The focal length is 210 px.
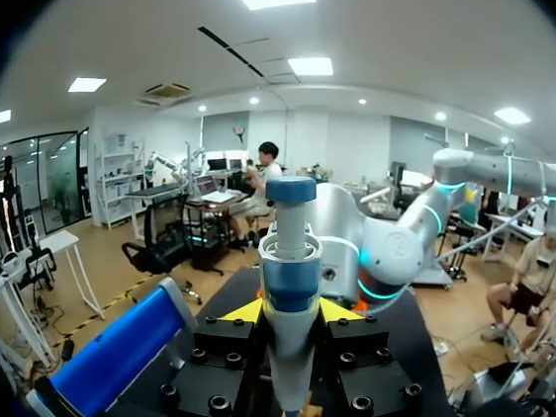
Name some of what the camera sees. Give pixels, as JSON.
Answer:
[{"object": "pipette", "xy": [289, 291]}]

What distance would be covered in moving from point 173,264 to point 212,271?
806 millimetres

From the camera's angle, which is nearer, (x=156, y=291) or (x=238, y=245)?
(x=156, y=291)

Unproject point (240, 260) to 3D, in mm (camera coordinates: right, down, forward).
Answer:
(-448, 619, 2444)

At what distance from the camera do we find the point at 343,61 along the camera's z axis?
7.572 ft

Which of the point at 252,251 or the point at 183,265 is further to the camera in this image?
the point at 252,251

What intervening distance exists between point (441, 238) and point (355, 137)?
3130mm

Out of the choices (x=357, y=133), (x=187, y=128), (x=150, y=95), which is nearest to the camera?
(x=150, y=95)

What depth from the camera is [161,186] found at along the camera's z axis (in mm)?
3186

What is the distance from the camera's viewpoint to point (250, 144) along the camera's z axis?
18.613 ft

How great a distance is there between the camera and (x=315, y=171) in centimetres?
409.9

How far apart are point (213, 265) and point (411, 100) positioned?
4.307m

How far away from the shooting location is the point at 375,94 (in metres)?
3.201

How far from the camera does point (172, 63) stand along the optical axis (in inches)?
86.92

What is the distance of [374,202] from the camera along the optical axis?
6.762ft

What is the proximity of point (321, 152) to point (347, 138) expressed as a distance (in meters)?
0.777

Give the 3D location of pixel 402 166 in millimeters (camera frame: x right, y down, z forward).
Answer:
(3035, -1081, 4468)

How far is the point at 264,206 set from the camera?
8.536ft
